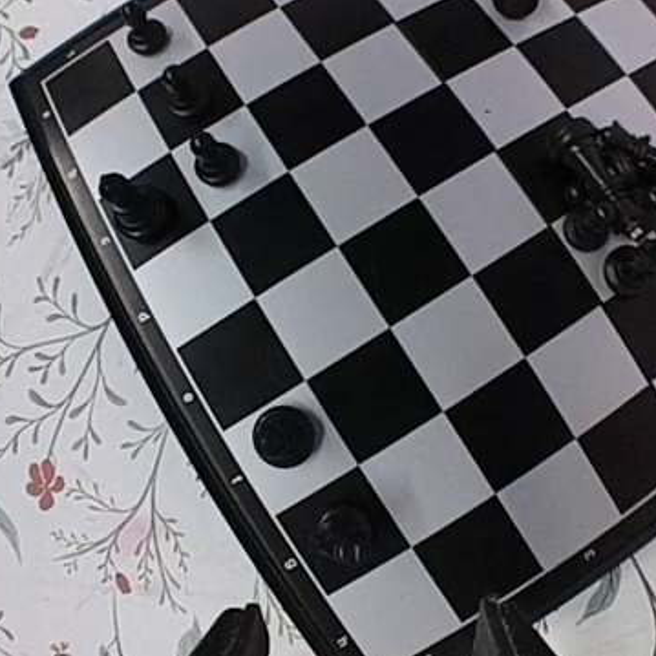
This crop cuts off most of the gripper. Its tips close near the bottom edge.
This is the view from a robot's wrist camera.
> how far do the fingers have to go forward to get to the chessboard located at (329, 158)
14.8 cm.
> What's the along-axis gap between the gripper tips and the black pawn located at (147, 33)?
17.4 cm.
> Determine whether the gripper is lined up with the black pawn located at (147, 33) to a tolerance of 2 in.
No.
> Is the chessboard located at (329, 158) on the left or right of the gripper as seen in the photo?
Left.
